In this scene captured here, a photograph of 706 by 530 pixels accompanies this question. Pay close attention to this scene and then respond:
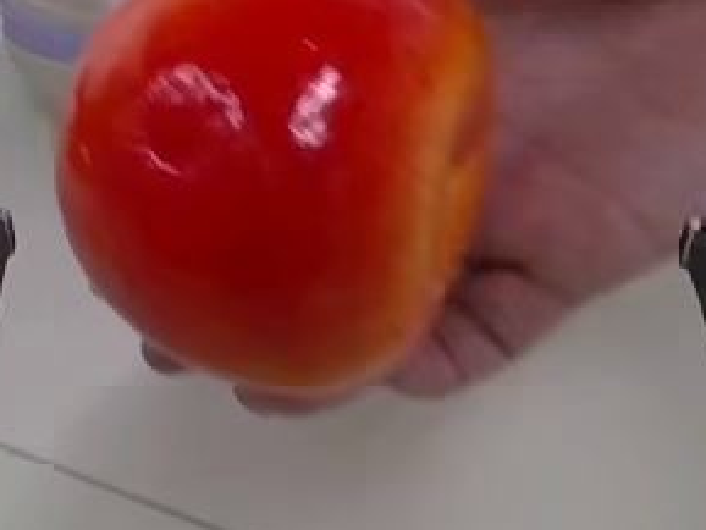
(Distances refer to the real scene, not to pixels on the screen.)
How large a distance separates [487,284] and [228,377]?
0.06 metres

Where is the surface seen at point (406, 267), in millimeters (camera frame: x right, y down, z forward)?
(7, 0, 132)

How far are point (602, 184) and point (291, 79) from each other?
8.0cm

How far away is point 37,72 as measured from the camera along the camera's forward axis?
528mm

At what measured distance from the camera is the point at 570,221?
18.3 cm

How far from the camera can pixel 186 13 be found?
12.0 centimetres

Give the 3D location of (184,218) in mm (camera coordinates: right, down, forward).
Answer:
(-21, -6, 122)

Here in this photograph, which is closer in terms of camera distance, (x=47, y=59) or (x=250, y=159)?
(x=250, y=159)

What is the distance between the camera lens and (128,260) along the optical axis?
125mm

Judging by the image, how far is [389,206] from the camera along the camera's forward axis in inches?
5.00

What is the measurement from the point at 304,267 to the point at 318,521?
0.817 ft

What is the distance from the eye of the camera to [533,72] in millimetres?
186

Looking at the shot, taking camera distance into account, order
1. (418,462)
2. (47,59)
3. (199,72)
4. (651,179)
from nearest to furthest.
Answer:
(199,72)
(651,179)
(418,462)
(47,59)

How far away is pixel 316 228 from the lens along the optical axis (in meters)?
0.12

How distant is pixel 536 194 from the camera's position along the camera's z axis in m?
0.18

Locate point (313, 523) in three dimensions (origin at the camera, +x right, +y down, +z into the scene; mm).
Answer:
(-15, 92, 356)

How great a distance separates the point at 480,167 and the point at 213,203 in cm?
4.4

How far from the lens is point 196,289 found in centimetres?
12.6

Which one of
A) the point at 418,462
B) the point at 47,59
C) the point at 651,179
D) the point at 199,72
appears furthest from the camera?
the point at 47,59

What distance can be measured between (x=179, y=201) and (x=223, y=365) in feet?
0.09

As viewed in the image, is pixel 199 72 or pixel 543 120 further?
pixel 543 120

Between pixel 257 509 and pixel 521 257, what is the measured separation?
0.21 meters

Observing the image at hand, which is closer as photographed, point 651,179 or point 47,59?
point 651,179
